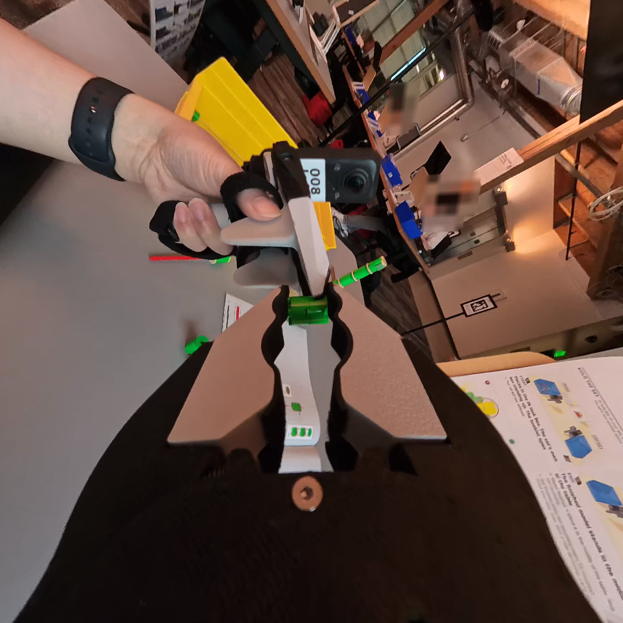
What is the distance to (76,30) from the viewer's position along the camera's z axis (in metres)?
0.336

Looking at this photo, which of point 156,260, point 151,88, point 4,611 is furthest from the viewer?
point 151,88

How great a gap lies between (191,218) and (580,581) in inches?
21.87

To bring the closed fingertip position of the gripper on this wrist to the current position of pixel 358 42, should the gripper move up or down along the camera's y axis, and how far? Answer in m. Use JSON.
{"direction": "up", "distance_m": 4.966}

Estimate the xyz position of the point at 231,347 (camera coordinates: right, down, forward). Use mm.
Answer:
(-28, 13, 92)

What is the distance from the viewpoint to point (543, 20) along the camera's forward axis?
12.610 feet

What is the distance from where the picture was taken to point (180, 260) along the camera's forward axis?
1.081 feet

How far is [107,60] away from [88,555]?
1.810 feet

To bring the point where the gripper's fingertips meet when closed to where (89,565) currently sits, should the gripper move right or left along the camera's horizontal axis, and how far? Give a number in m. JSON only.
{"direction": "left", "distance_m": 0.036}

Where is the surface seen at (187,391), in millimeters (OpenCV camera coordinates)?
(-36, 23, 75)

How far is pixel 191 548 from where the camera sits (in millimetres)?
43

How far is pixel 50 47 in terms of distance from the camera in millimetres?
299

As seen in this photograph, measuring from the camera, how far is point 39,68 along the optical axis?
6.75 inches

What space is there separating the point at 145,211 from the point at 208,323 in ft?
0.505

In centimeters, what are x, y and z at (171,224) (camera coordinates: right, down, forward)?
(-10.6, -6.6, 19.7)

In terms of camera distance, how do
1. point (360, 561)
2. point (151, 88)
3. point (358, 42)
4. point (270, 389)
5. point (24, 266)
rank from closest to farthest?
1. point (360, 561)
2. point (270, 389)
3. point (24, 266)
4. point (151, 88)
5. point (358, 42)

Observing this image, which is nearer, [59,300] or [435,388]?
[435,388]

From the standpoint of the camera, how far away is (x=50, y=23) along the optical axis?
311mm

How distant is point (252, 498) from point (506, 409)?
19.01 inches

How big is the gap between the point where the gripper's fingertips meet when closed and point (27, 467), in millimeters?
221

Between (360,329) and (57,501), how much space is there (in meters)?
0.240

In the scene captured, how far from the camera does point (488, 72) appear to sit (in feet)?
15.173

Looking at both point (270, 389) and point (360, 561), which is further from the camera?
point (270, 389)

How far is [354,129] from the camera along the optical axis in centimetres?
350.4

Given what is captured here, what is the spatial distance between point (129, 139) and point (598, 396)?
2.055 ft

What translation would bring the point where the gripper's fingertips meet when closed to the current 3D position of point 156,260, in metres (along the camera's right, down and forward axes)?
(-0.179, -0.046, 0.150)

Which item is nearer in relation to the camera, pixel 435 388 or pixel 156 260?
pixel 435 388
